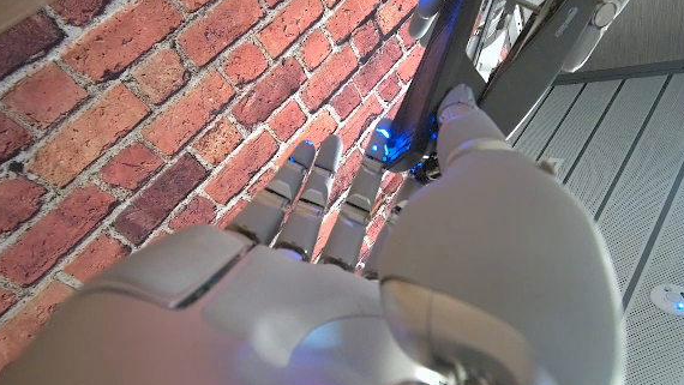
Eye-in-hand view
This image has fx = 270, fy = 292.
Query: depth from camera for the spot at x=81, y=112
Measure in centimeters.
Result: 47.1 centimeters.
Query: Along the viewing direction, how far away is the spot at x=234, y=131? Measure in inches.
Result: 23.3 inches.
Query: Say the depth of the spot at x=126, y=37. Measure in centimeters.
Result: 48.3 centimeters.
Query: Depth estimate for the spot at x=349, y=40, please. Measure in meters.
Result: 0.691 meters.
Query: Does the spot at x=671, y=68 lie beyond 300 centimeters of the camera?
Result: No.
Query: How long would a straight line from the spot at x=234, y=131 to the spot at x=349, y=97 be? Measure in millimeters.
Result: 303 millimeters.
